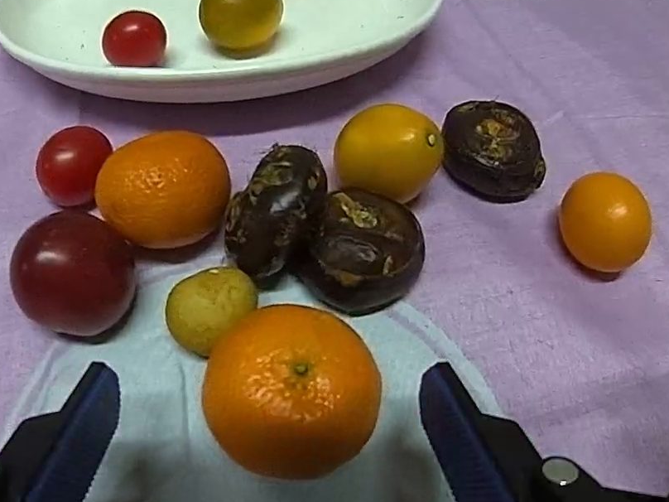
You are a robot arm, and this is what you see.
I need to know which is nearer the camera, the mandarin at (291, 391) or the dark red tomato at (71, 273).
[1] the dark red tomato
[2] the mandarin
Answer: 2
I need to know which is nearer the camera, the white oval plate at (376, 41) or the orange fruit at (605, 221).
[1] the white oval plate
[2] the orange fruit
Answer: 2
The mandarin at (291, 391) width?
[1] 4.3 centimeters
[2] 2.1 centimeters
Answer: 1
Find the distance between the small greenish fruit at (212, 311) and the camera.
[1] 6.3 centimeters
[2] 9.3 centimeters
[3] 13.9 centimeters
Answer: 3
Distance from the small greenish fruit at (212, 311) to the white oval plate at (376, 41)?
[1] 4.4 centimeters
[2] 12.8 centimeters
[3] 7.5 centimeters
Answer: 2
